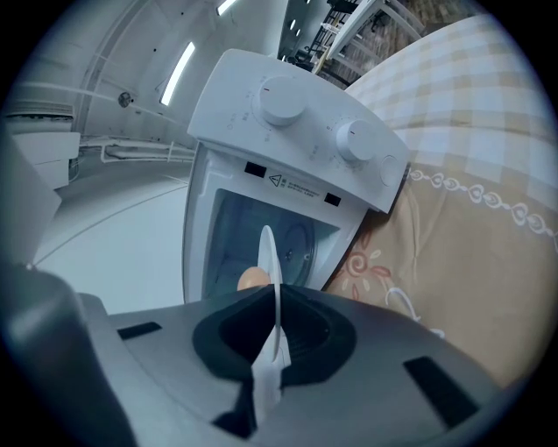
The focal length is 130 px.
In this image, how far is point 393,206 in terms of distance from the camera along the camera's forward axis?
0.15m

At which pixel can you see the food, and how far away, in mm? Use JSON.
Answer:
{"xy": [254, 279], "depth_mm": 138}

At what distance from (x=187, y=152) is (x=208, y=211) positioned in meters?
3.33

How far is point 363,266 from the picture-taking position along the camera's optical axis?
0.18 metres

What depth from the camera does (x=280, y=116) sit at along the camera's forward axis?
8.4 centimetres

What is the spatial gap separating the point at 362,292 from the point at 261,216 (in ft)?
1.09

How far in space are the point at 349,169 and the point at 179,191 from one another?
2.20 meters

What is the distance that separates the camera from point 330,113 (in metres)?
0.10

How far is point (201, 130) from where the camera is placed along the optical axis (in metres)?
0.09

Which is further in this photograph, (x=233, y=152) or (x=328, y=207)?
(x=328, y=207)

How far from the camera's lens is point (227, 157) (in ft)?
0.41

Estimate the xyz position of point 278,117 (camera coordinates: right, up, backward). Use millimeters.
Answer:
(-1, 82, -86)

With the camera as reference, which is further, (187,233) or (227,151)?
(187,233)

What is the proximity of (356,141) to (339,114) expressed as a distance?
0.102 ft

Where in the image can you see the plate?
(271,262)

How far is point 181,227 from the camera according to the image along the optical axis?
100.2 centimetres

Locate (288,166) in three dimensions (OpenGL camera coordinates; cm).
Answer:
(0.9, 5.2, -11.4)

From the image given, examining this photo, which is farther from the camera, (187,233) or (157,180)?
(157,180)

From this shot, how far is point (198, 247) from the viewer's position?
16.1 cm
